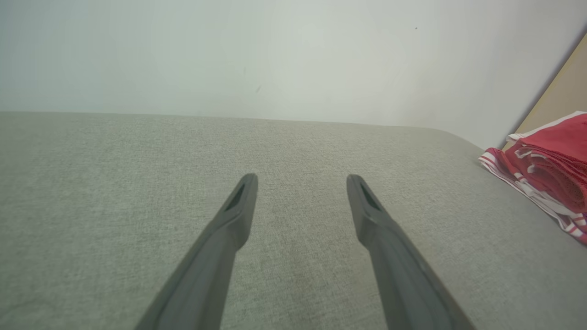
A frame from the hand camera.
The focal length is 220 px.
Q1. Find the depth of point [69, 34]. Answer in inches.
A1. 12.8 inches

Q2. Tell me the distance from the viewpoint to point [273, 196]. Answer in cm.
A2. 18.8 centimeters

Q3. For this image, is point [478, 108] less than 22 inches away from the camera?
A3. no

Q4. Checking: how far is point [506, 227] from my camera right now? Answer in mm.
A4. 238 millimeters

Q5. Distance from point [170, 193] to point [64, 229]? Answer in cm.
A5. 6.3 centimeters

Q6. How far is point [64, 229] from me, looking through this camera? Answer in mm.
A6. 124 millimeters

